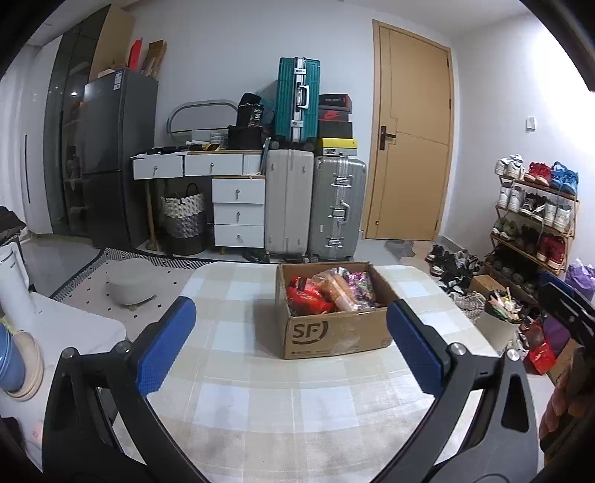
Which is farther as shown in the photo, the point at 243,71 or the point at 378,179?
the point at 378,179

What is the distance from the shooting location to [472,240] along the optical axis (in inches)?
77.71

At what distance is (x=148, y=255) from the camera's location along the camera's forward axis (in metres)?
1.950

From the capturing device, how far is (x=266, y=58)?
6.132 feet

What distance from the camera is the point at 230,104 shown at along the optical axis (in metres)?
1.950

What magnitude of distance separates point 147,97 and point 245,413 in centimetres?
267.4

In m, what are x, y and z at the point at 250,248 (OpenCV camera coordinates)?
(-0.395, 0.142, 2.168)

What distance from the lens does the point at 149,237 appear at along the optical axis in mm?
2208

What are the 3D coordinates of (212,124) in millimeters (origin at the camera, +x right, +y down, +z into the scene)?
(-828, -1131, 2077)

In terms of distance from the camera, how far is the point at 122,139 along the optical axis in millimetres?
1553

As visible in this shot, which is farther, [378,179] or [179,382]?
[378,179]

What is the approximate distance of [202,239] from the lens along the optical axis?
2.093m

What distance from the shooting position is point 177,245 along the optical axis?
6.493 ft

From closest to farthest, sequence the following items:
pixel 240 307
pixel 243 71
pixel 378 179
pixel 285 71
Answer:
1. pixel 240 307
2. pixel 285 71
3. pixel 243 71
4. pixel 378 179

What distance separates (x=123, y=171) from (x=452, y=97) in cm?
384.2

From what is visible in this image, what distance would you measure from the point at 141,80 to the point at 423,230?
3664 mm

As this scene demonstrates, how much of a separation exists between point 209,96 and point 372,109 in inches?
69.07

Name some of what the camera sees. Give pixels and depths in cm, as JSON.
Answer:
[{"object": "snacks", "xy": [327, 294], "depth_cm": 51.3}, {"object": "checked table", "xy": [260, 401], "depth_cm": 32.8}, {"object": "cardboard box", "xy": [335, 333], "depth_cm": 42.2}]
